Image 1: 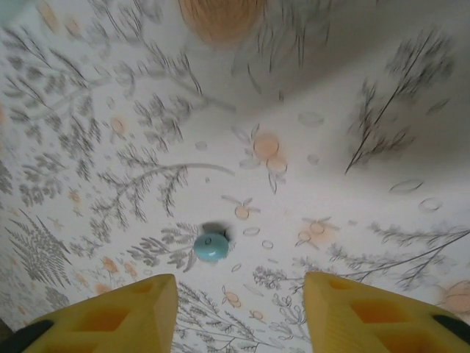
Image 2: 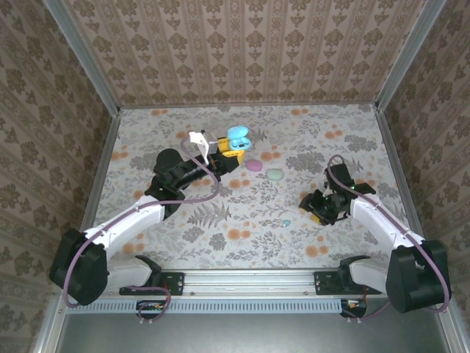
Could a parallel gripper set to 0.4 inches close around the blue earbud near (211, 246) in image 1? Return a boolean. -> false
